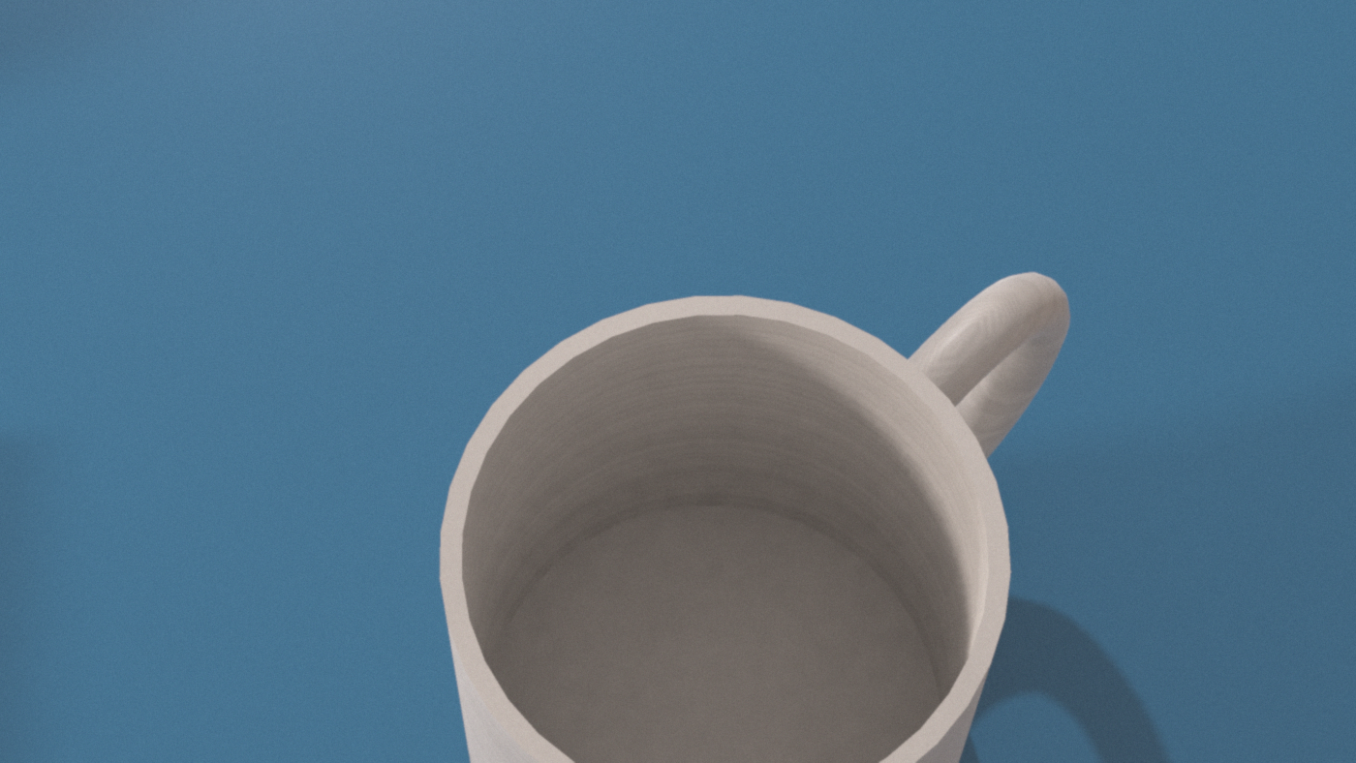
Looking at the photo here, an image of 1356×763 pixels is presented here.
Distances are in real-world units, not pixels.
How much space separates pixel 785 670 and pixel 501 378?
7.1 centimetres

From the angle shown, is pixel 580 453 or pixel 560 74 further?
pixel 560 74

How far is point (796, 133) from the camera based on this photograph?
0.536 metres

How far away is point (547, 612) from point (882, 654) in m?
0.054

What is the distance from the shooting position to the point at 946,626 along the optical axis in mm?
470

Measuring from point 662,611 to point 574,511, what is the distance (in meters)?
0.024

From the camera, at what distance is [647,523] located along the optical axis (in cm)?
50.1

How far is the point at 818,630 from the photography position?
49.4 centimetres

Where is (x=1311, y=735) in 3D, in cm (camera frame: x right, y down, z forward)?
(10.2, 5.7, 49.2)

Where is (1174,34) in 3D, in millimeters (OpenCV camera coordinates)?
(88, -62, 545)

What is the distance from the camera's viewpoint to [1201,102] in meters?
0.540

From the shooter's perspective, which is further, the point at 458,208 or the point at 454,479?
the point at 458,208

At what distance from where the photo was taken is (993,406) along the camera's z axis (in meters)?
0.483

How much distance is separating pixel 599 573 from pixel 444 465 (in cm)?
3.4

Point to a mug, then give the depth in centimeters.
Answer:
[741,535], 50.1 centimeters

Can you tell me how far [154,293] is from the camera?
1.712ft

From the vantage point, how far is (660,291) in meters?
0.523
